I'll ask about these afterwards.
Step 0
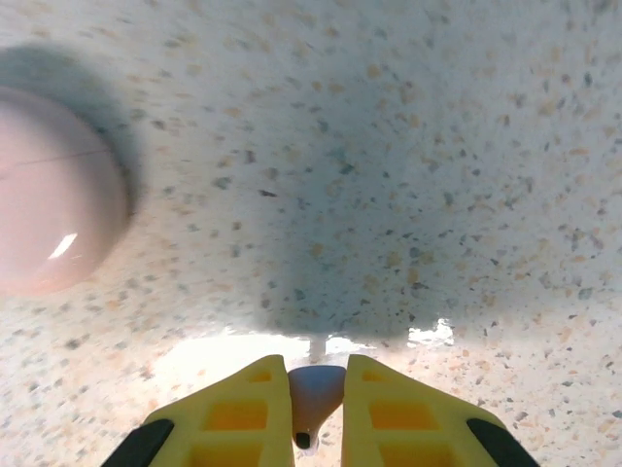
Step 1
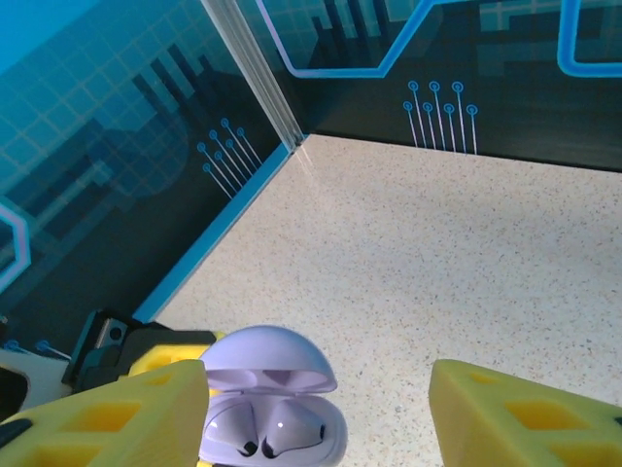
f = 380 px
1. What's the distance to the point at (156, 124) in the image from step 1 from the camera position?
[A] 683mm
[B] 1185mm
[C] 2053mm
A
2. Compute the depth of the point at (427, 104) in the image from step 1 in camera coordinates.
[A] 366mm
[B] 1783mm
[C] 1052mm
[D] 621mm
D
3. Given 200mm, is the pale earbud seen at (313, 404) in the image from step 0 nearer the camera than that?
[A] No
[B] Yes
B
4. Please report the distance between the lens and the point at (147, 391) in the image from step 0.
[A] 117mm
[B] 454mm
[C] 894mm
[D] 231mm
A
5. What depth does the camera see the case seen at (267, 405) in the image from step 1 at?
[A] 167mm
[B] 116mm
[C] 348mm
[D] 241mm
B
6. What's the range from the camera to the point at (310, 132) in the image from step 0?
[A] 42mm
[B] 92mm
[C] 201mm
B
